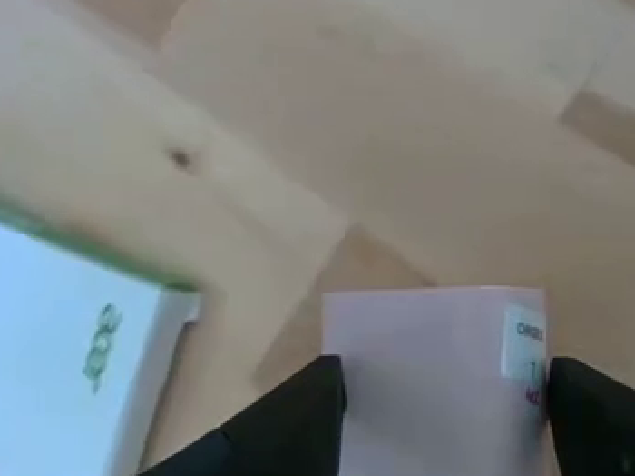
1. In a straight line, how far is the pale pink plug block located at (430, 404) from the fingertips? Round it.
1 cm, roughly.
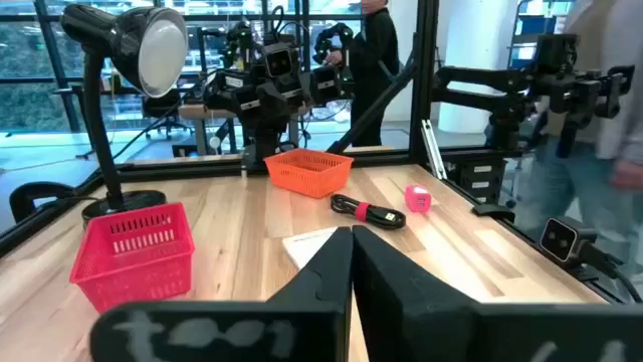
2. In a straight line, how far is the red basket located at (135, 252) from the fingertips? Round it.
43 cm, roughly.
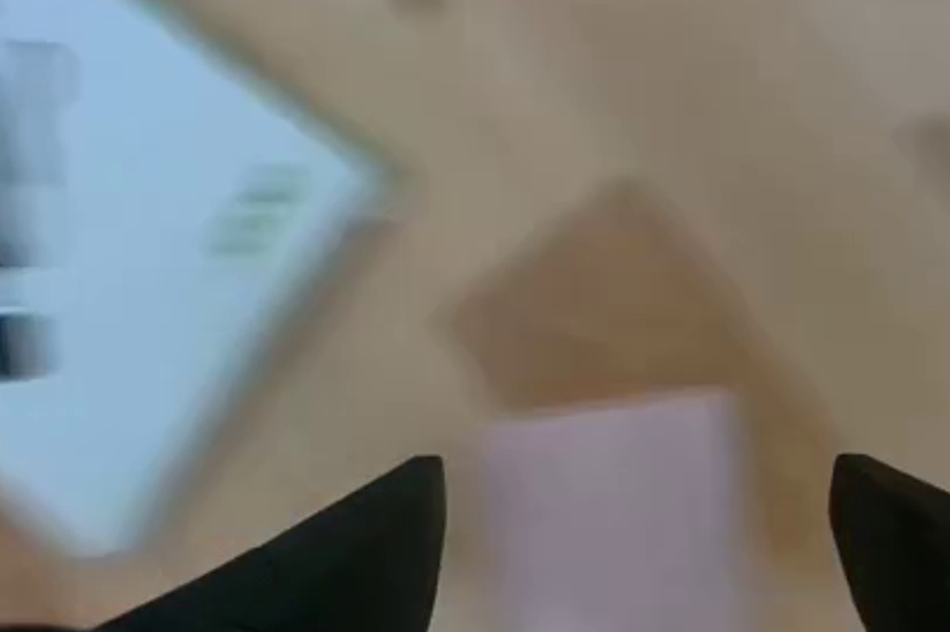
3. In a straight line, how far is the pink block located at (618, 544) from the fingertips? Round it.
4 cm, roughly.
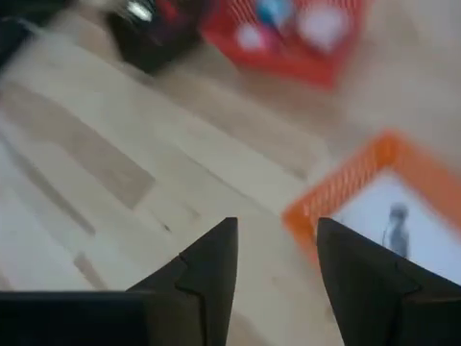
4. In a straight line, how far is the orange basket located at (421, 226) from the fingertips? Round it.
20 cm, roughly.
